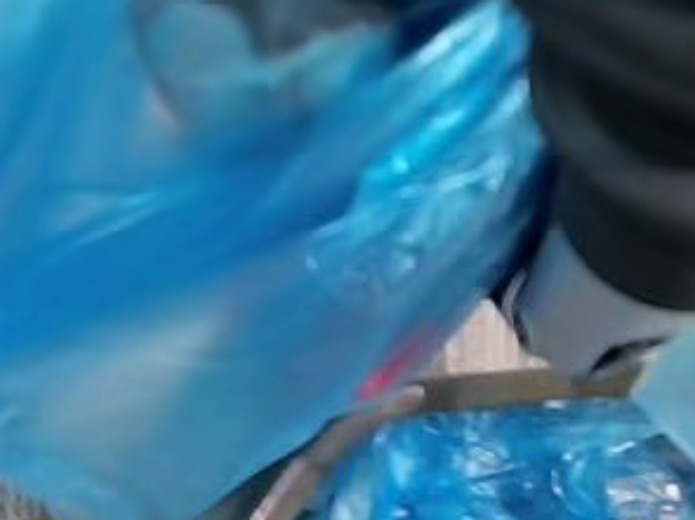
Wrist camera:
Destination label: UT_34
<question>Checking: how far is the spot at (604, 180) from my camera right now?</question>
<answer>6.2 centimetres</answer>
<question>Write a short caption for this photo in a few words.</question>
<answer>Blurry close-up of shiny blue plastic</answer>
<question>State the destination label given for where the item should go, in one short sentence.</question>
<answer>The destination label is UT_34.</answer>
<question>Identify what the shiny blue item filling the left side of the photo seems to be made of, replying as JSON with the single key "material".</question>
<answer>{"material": "plastic"}</answer>
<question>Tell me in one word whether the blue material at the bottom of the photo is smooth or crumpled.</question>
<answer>Crumpled</answer>
